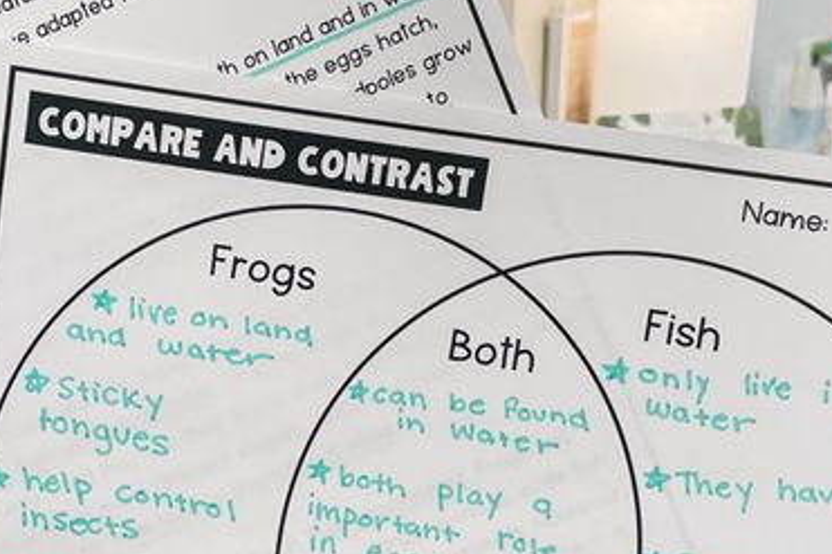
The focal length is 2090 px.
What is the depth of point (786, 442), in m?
1.144
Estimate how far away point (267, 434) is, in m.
1.178
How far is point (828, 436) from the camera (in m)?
1.139
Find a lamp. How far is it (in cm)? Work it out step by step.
Location: (671, 43)
Edge pixels: (595, 63), (754, 23)
Apparent span = sqrt((754 - 595)^2 + (63 - 23)^2) = 164 px
Physical span: about 20.9 cm
Depth = focal length * physical span / apparent span = 2090 * 20.9 / 164 = 266.3 cm
